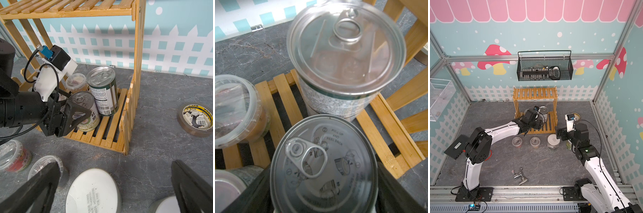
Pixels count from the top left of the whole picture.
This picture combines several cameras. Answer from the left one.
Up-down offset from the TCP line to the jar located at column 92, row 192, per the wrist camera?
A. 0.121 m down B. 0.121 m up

A

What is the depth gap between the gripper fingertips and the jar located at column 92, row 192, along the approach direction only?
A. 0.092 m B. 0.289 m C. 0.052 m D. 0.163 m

C

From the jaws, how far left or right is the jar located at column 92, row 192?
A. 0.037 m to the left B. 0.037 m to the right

A

